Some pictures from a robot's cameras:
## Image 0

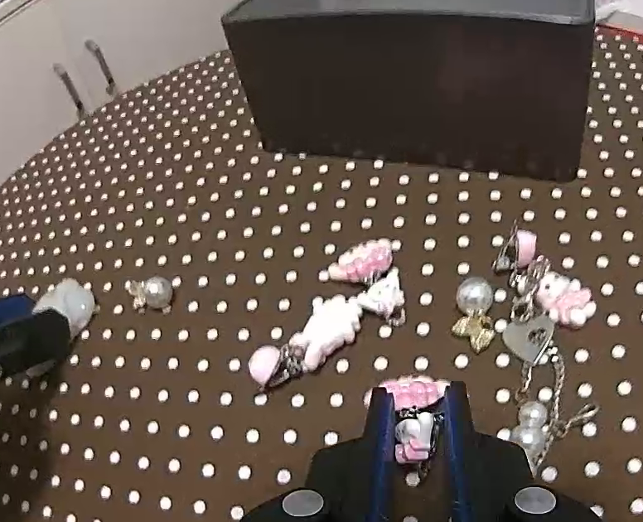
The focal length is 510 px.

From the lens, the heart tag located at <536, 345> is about 13.8 centimetres away.
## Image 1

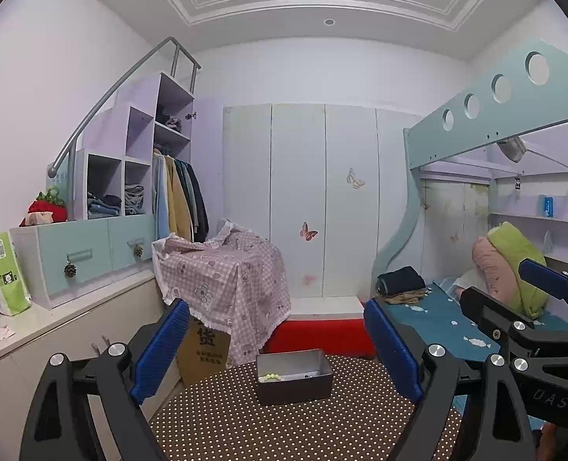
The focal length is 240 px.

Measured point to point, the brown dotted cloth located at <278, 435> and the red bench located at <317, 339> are 123.0 centimetres apart.
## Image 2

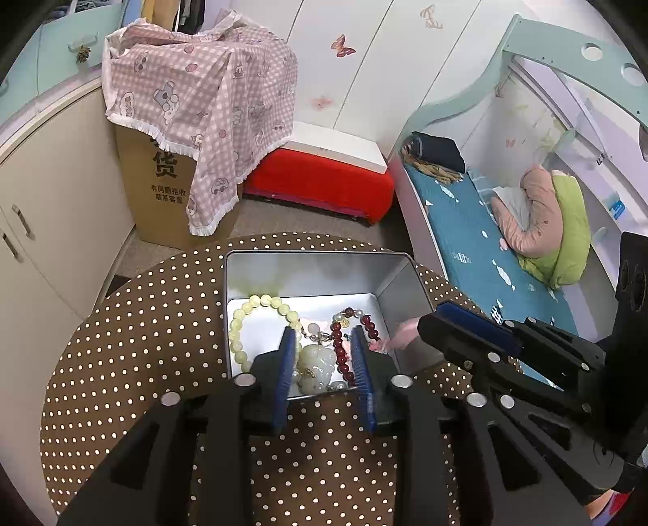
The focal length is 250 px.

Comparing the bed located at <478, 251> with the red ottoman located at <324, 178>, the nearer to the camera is the bed.
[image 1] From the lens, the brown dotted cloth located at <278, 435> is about 30.2 centimetres away.
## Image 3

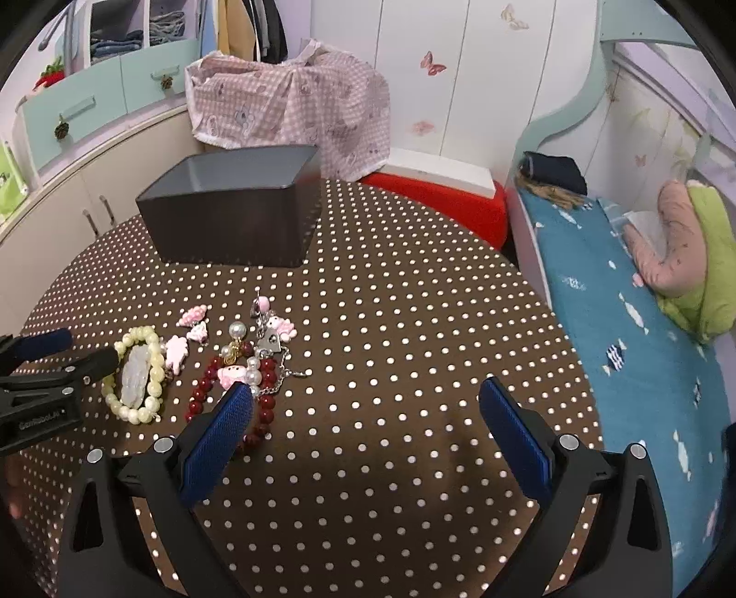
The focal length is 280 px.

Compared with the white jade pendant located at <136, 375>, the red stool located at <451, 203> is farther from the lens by 101.2 centimetres.
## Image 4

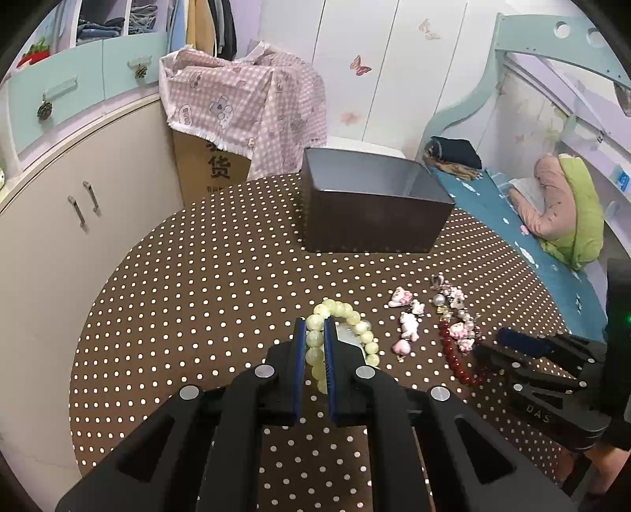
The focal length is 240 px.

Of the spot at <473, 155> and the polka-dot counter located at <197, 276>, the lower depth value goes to the polka-dot counter located at <197, 276>.
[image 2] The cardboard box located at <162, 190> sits 74.9 centimetres from the camera.
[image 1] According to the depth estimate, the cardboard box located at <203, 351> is 112.1 centimetres from the camera.
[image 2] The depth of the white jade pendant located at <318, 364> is 18.3 centimetres.
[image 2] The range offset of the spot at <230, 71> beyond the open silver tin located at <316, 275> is 24.0 centimetres.
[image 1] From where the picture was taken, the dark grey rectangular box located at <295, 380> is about 37.9 centimetres away.
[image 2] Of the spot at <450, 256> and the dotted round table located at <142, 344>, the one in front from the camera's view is the dotted round table located at <142, 344>.
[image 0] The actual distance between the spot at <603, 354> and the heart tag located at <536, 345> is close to 2.1 centimetres.
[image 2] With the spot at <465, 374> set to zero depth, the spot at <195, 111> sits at 25.9 centimetres.
